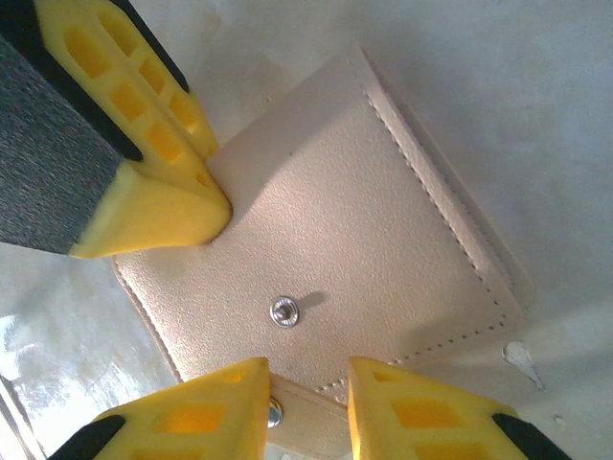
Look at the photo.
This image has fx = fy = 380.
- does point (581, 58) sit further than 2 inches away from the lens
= Yes
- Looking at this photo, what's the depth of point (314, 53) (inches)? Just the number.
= 4.6
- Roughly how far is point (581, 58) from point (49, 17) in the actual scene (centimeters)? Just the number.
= 11.2
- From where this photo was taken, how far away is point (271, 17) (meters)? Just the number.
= 0.126
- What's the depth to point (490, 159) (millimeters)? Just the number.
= 92
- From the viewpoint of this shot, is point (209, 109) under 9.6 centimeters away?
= No
